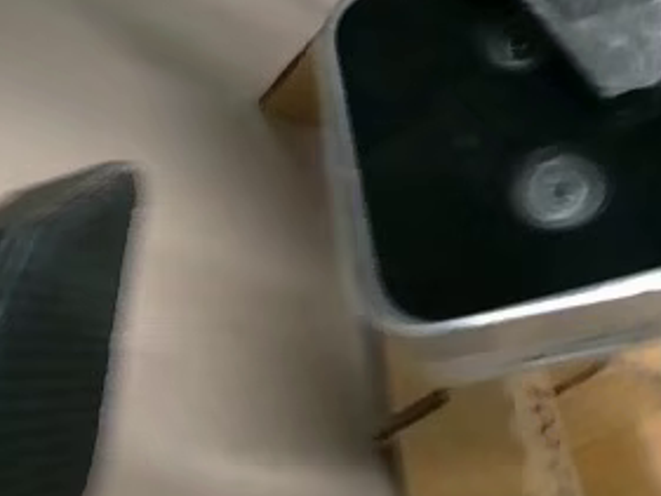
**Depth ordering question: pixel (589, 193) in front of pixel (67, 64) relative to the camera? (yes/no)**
yes

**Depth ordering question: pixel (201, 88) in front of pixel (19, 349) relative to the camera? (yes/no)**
no

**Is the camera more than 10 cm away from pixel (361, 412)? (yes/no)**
yes

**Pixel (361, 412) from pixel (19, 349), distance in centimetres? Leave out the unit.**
13.1

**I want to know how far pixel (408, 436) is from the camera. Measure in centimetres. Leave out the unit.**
19.7

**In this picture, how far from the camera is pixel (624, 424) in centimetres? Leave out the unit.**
20.1

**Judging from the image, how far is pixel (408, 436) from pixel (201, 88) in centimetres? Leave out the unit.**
9.1

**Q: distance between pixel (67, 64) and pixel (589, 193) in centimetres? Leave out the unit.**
13.4

